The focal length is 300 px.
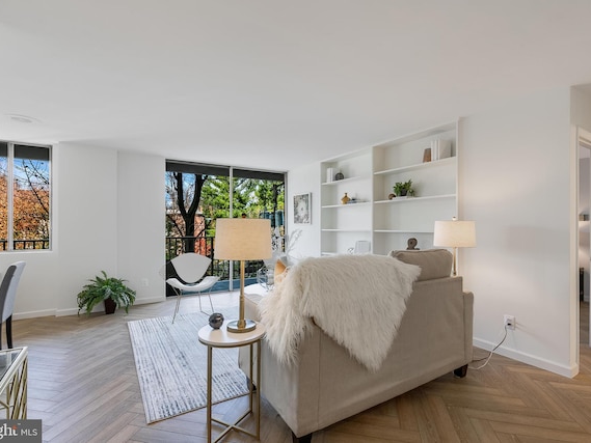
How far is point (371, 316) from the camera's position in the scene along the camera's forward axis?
1828 millimetres

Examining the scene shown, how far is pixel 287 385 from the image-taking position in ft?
5.49

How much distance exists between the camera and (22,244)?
14.3ft

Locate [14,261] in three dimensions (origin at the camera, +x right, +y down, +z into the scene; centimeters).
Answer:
(-369, 53, 408)

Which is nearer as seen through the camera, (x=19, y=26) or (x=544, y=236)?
(x=19, y=26)

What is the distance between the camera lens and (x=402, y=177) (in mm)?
4128

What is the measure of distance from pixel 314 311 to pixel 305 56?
164 centimetres

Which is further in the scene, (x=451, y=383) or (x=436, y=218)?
(x=436, y=218)

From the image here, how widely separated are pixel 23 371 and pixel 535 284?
3.55m

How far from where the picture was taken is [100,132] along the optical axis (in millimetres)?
3773

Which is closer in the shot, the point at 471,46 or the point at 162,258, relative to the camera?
the point at 471,46

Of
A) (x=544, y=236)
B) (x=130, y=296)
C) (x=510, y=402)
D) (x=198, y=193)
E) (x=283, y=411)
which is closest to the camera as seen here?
(x=283, y=411)

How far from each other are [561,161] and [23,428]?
12.0ft

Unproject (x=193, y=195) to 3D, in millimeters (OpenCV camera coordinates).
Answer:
(-1877, -482, 5669)

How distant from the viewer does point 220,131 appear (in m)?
3.68

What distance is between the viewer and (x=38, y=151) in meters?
4.44

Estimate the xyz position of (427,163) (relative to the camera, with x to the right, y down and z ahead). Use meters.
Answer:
(1.54, -0.68, 3.52)

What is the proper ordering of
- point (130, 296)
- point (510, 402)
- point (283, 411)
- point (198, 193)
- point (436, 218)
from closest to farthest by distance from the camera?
point (283, 411) → point (510, 402) → point (436, 218) → point (130, 296) → point (198, 193)

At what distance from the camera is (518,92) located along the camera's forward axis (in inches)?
102

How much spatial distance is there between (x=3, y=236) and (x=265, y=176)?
4.08 metres

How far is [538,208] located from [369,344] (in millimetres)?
2027

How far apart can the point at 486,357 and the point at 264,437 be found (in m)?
2.19

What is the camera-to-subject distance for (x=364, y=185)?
186 inches
